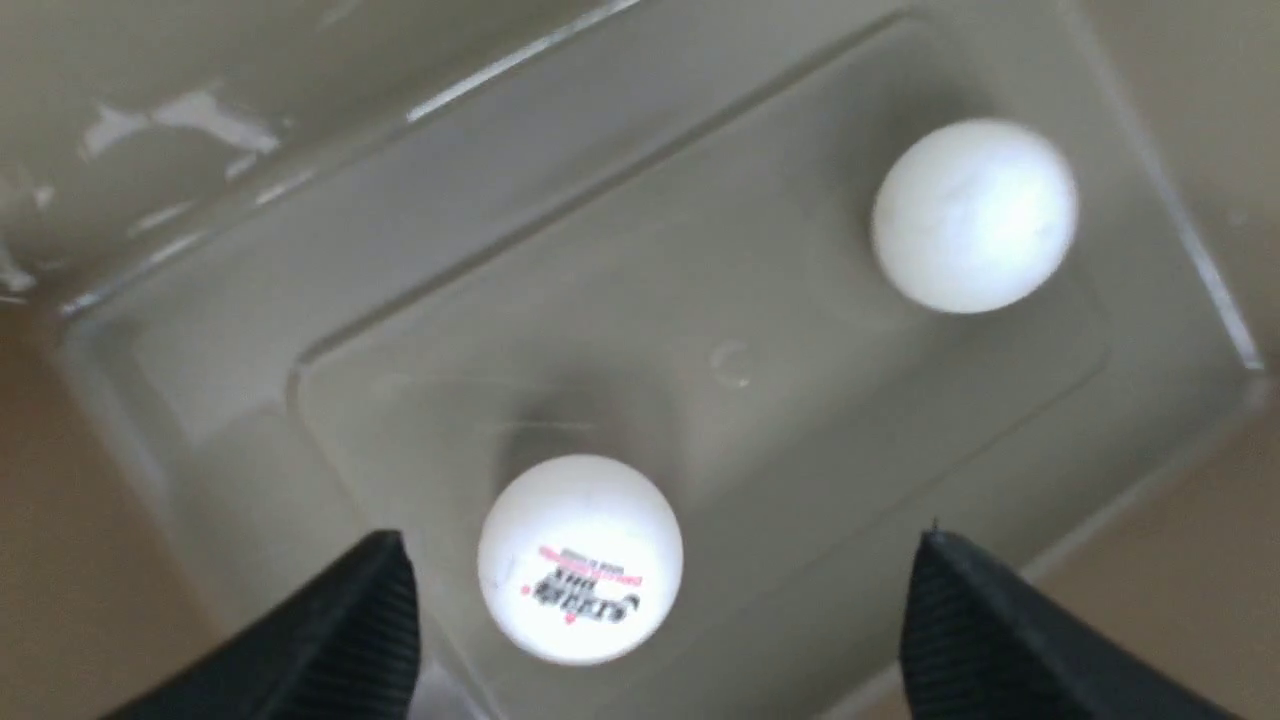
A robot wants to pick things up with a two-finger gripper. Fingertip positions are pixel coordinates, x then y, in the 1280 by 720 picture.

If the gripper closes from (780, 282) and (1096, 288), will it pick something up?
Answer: Yes

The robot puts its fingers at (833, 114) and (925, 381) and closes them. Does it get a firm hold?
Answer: No

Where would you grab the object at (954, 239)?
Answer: [[900, 93], [988, 356]]

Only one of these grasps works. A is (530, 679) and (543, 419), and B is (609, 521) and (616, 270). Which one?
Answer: A

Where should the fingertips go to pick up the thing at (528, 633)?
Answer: [[451, 650], [688, 453]]

